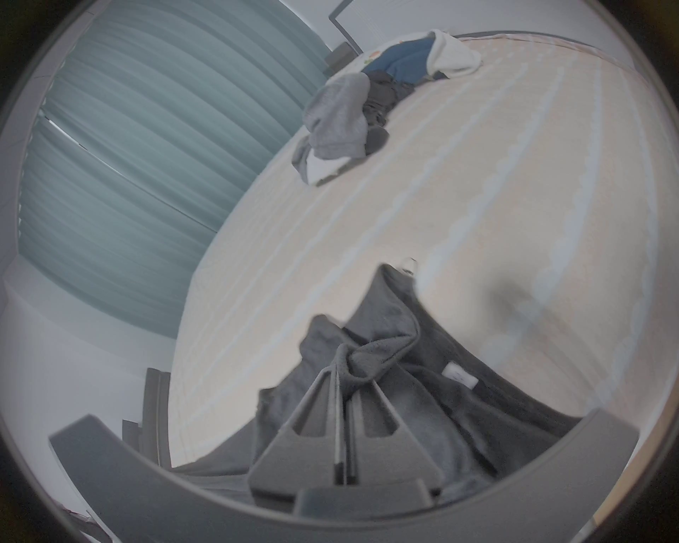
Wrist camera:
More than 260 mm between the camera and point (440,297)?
No

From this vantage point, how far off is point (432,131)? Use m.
0.200 m

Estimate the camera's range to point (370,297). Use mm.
146 mm

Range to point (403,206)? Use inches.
7.1 in

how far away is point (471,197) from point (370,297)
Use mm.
129 mm

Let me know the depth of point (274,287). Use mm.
276 mm

